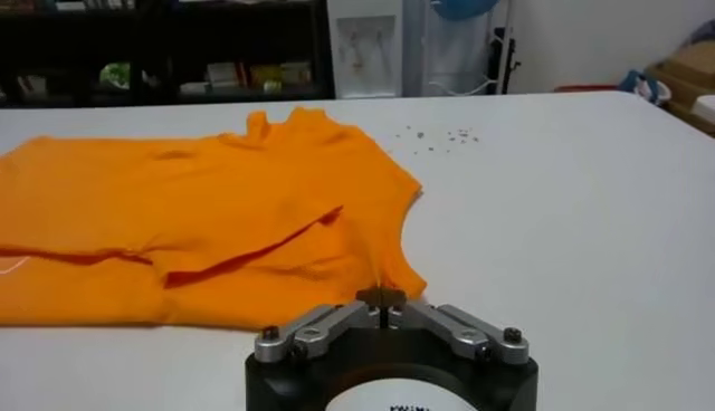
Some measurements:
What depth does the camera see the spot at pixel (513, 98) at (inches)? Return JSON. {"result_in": 22.4}
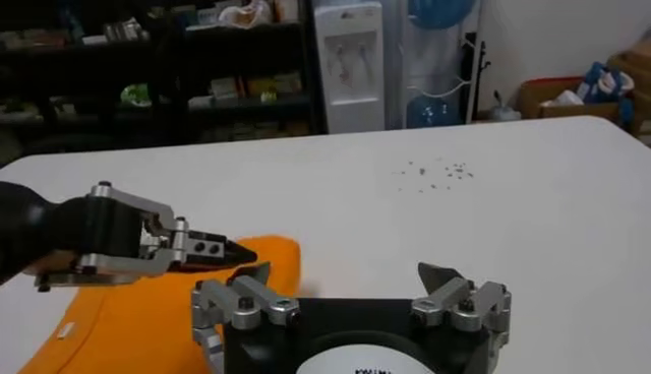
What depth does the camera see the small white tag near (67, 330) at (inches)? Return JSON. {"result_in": 13.2}
